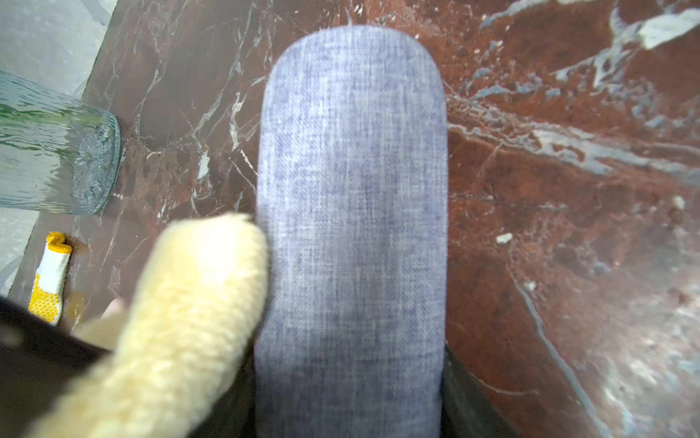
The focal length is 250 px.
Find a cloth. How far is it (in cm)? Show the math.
Pixel: (353, 160)
Edge pixels: (264, 231), (446, 234)
Size in the image = √((446 − 264)² + (234 − 231)²) = 182 px
True size ≈ 5.6 cm
Depth = focal length × true size ÷ size in the image = 250 × 5.6 ÷ 182 = 7.7 cm
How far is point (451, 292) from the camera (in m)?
0.10
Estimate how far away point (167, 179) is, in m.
0.22
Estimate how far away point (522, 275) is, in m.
0.09
